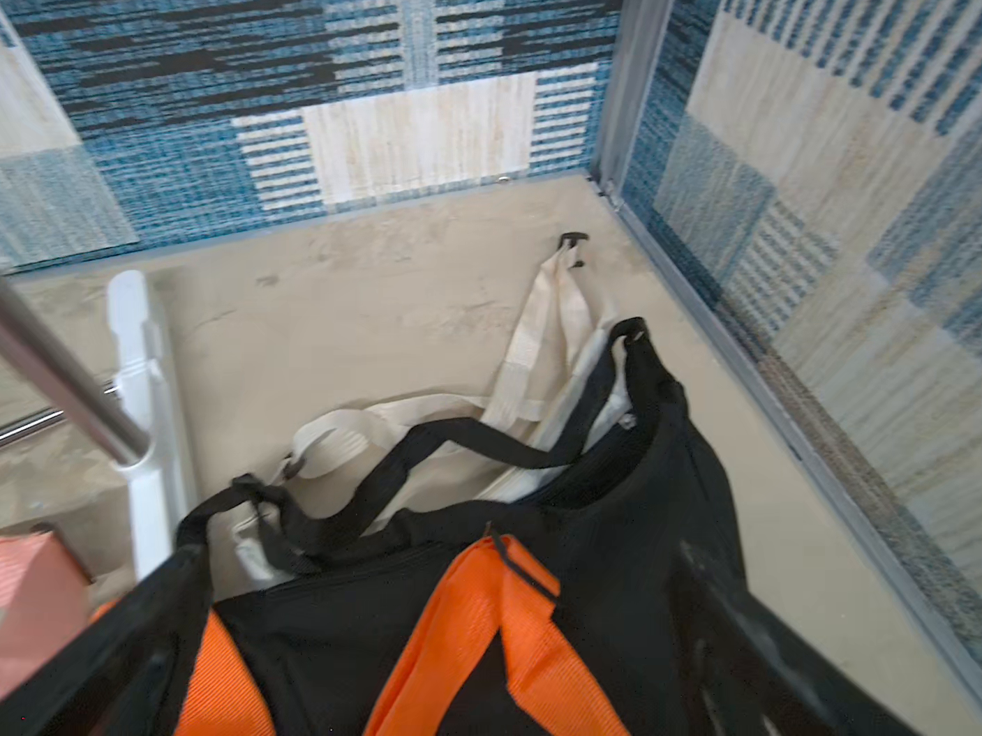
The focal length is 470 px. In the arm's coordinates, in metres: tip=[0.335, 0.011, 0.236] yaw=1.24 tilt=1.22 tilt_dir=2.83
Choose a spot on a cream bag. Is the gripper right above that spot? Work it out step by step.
Cream bag: at (525, 349)
Spot straight below the gripper: (456, 707)
Error right in the picture ≈ 0.066 m
Error up in the picture ≈ 0.234 m
Picture right, in the arm's axes = (cos(yaw), sin(yaw)) = (cos(1.24), sin(1.24)) = (0.325, 0.946)
Picture up, in the arm's axes = (-sin(yaw), cos(yaw)) = (-0.946, 0.325)
Move = error right × picture right + error up × picture up = 0.066 × (0.325, 0.946) + 0.234 × (-0.946, 0.325) = (-0.200, 0.138) m
New position = tip + move = (0.335, 0.011) + (-0.200, 0.138) = (0.135, 0.149) m
Distance to move = √((-0.200)² + 0.138²) = 0.243 m
Lined up (within 0.02 m)? 0.243 ≥ 0.02, so no
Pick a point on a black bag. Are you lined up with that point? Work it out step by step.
Black bag: at (610, 552)
Spot straight below the gripper: (456, 707)
Error right in the picture ≈ 0.092 m
Error up in the picture ≈ 0.067 m
Picture right, in the arm's axes = (cos(yaw), sin(yaw)) = (cos(1.24), sin(1.24)) = (0.325, 0.946)
Picture up, in the arm's axes = (-sin(yaw), cos(yaw)) = (-0.946, 0.325)
Move = error right × picture right + error up × picture up = 0.092 × (0.325, 0.946) + 0.067 × (-0.946, 0.325) = (-0.033, 0.109) m
New position = tip + move = (0.335, 0.011) + (-0.033, 0.109) = (0.302, 0.120) m
Distance to move = √((-0.033)² + 0.109²) = 0.114 m
Lined up (within 0.02 m)? 0.114 ≥ 0.02, so no
